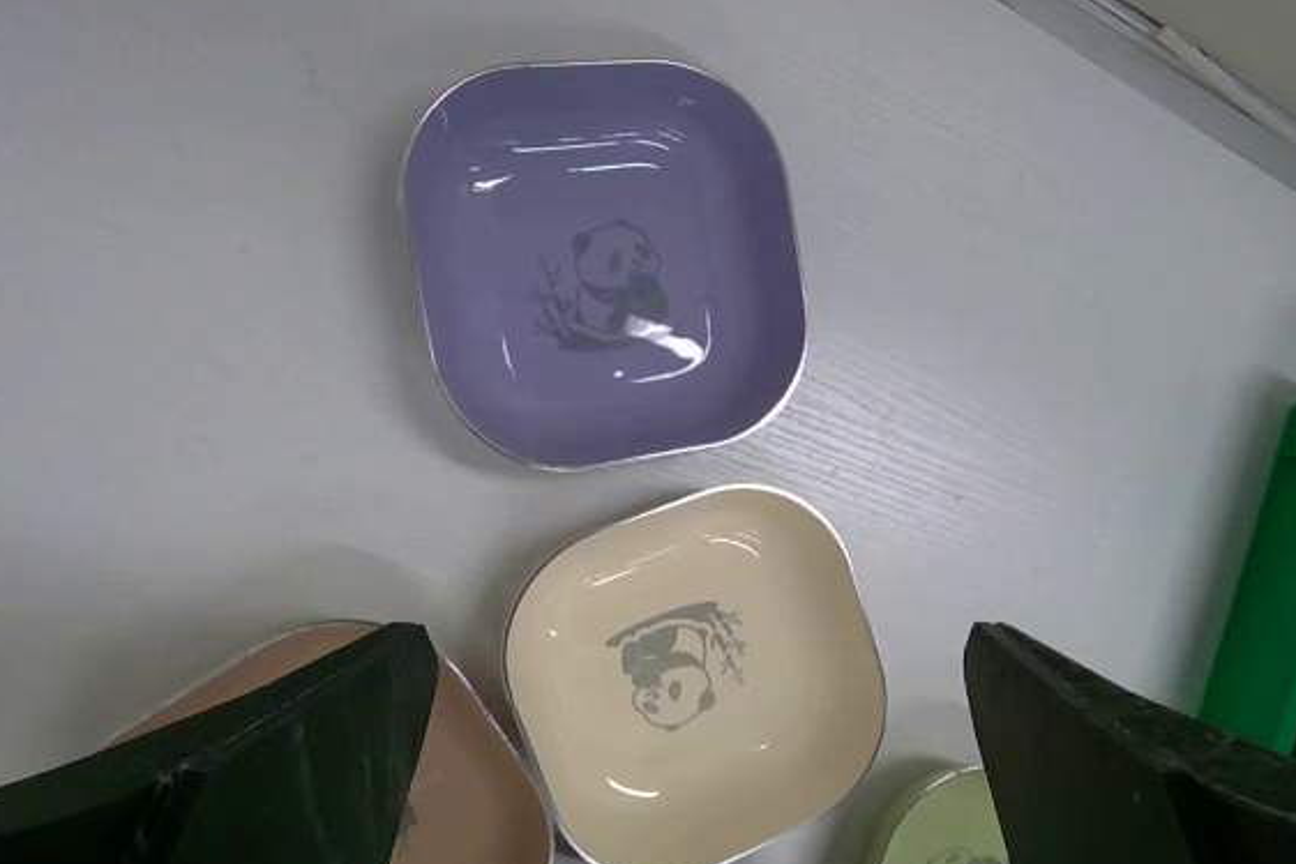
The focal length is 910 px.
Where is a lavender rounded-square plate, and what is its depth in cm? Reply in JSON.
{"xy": [598, 206], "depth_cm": 35.3}
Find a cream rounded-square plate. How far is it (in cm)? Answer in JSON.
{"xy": [695, 673], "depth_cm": 38.2}
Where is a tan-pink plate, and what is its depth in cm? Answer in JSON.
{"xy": [476, 846], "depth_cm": 35.3}
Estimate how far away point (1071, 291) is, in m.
0.427
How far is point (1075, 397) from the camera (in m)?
0.433
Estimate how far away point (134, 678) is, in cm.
31.7
